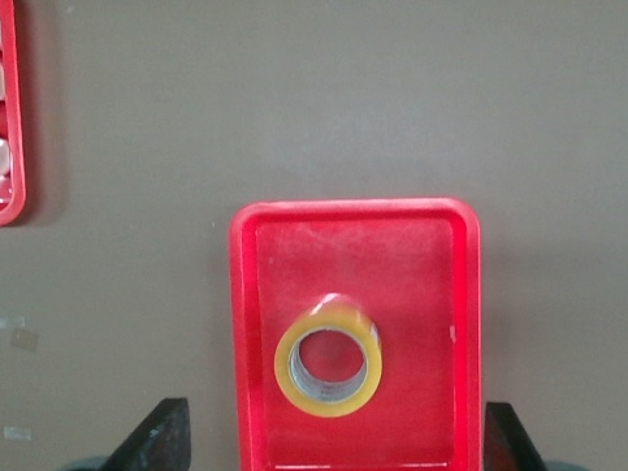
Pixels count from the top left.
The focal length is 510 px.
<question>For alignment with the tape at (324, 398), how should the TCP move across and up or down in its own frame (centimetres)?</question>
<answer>Move 3.9 cm left and 15.9 cm down.</answer>
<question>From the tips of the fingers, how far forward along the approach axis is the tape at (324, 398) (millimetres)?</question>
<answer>350 mm more.</answer>
